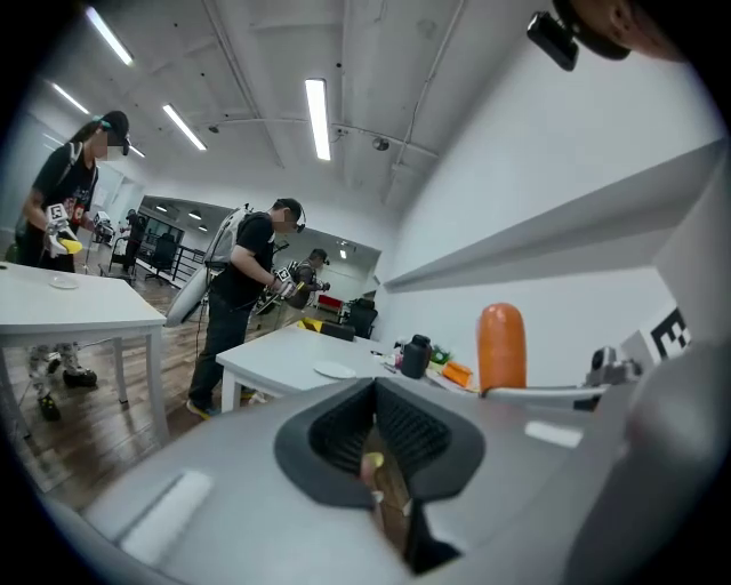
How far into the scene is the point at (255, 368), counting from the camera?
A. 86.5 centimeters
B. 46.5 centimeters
B. 46.5 centimeters
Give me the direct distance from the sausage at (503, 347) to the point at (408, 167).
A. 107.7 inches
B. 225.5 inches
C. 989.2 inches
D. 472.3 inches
A. 107.7 inches
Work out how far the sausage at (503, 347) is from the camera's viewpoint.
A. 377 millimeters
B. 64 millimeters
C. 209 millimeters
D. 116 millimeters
D. 116 millimeters
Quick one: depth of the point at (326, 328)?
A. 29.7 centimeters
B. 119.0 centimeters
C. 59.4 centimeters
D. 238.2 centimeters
B. 119.0 centimeters
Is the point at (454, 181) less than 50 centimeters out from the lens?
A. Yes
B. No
B. No
